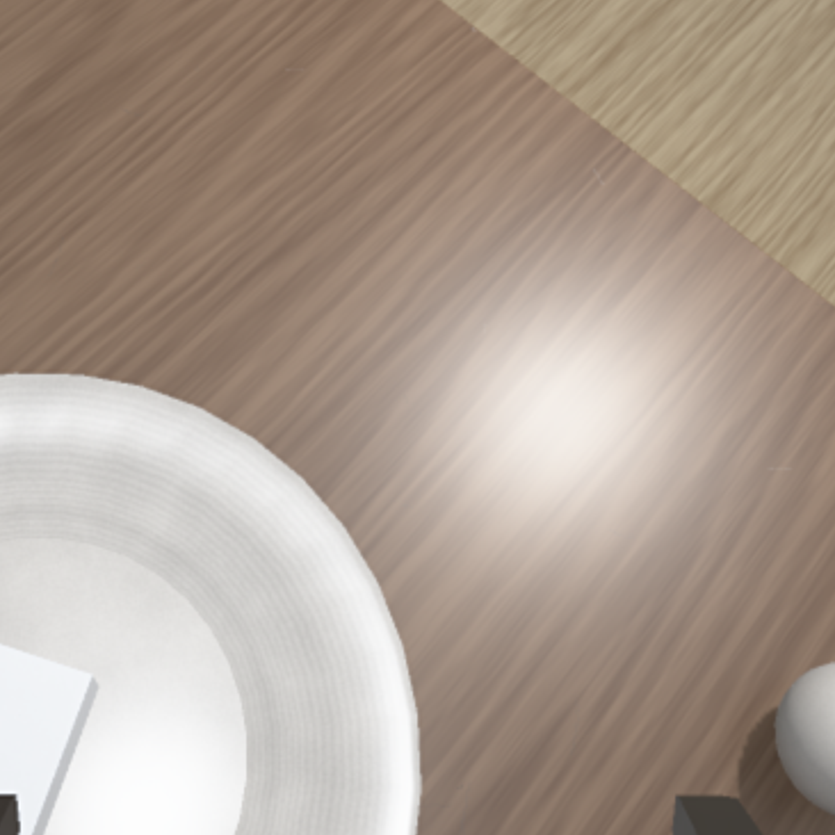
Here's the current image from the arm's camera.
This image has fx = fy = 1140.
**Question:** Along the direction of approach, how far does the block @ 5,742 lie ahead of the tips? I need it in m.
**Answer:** 0.136 m

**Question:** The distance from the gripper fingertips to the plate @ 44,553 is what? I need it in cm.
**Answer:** 22.0 cm

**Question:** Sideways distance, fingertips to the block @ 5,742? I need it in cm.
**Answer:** 8.0 cm left

